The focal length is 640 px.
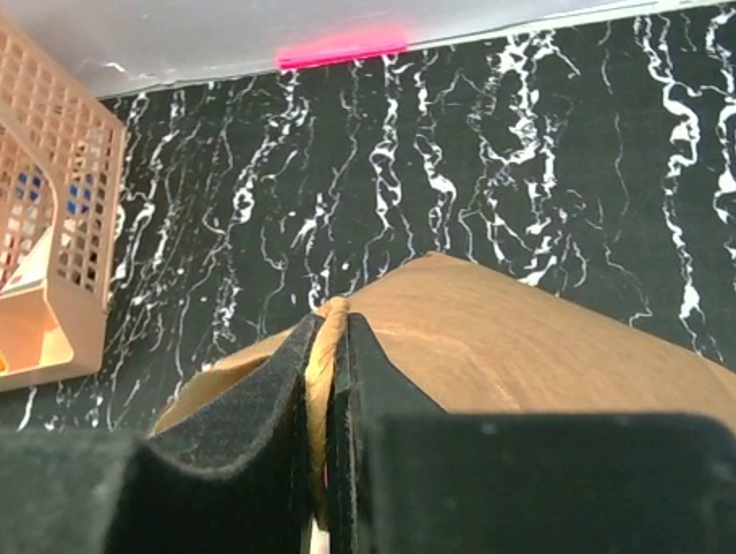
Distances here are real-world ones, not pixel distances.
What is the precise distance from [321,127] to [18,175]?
349 mm

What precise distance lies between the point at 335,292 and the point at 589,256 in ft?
0.752

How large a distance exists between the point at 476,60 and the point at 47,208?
1.706 ft

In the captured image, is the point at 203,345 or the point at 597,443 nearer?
the point at 597,443

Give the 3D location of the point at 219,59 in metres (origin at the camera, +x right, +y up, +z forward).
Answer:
(-0.183, 0.267, 0.769)

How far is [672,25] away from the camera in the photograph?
23.45 inches

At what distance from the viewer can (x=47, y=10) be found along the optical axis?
727 mm

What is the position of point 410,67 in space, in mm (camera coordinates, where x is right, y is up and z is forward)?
(46, 227, 681)

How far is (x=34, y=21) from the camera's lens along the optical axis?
0.749 meters

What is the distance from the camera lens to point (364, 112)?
67.7 centimetres

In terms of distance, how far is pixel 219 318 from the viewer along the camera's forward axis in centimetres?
63.5

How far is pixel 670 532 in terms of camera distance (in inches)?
1.21

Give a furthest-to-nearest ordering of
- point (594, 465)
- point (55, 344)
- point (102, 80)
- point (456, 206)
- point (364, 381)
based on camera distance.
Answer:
point (102, 80)
point (55, 344)
point (456, 206)
point (364, 381)
point (594, 465)

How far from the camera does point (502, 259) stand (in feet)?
1.838

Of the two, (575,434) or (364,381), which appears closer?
(575,434)

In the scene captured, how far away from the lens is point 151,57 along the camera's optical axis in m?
0.782

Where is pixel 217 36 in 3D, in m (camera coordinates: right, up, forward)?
(-0.178, 0.283, 0.737)

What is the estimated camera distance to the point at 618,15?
2.033ft

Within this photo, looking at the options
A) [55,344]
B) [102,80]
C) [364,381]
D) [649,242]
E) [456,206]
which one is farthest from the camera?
[102,80]

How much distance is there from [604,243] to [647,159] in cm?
8.9

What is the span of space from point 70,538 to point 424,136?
631 millimetres

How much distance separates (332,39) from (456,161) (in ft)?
0.742

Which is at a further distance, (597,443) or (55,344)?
(55,344)
